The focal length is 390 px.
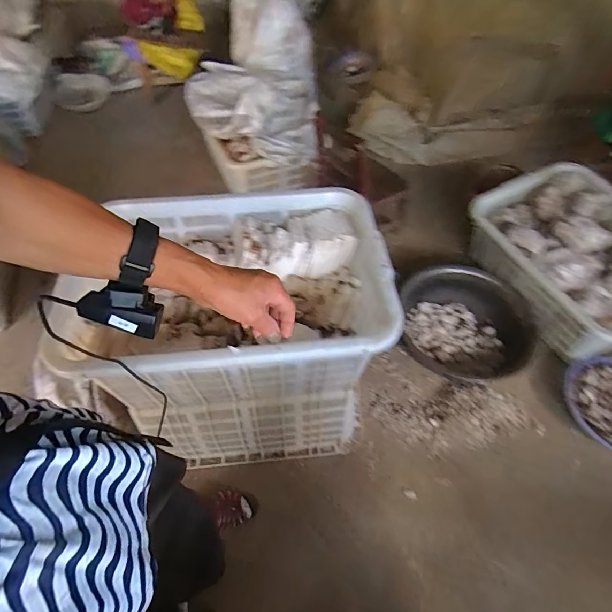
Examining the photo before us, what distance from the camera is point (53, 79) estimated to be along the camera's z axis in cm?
218.5

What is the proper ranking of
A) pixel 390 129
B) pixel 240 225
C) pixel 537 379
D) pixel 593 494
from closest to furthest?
1. pixel 240 225
2. pixel 593 494
3. pixel 537 379
4. pixel 390 129

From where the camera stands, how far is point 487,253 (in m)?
1.331

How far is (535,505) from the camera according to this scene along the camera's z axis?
41.29 inches

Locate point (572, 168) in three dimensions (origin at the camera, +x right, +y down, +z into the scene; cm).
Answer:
(91.1, -47.0, 133.5)

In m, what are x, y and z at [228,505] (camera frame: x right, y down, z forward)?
(-0.195, 0.503, 0.985)

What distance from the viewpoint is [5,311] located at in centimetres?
130.3

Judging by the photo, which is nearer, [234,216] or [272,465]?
[234,216]

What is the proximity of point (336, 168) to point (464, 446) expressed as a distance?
1001 millimetres

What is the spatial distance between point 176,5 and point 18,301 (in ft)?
5.689

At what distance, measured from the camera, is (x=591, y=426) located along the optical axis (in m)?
1.095

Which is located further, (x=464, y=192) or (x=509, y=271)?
(x=464, y=192)

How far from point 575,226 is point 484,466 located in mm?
759

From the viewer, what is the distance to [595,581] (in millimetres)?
951

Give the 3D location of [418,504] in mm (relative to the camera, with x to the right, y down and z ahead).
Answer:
(300, 529, 1038)

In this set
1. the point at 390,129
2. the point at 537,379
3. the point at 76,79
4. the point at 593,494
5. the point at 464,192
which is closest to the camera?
the point at 593,494

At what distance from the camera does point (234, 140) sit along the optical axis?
145.5cm

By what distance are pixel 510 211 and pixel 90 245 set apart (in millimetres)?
1370

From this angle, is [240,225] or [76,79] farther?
[76,79]

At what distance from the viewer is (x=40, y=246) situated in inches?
12.24

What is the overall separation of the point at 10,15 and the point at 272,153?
1.763 m

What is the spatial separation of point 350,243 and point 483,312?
27.91 inches

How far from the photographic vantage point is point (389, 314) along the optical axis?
70.9cm
